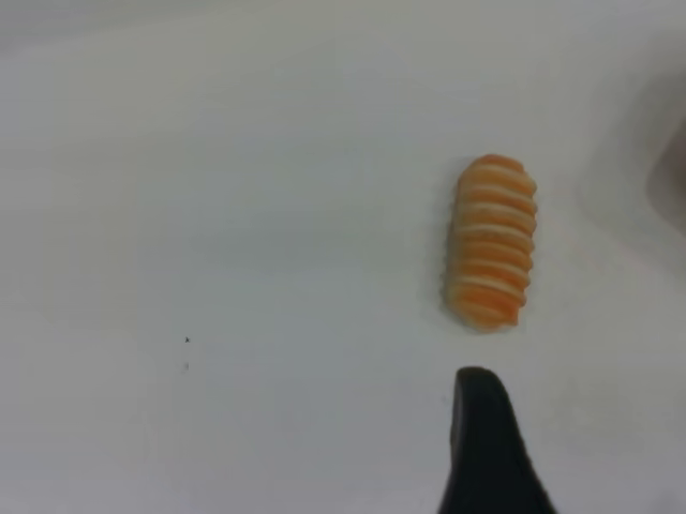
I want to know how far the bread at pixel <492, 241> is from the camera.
19.5 in

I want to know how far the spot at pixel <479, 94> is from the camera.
23.8 in

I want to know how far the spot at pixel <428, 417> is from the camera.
18.9 in

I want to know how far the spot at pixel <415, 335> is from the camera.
19.9 in

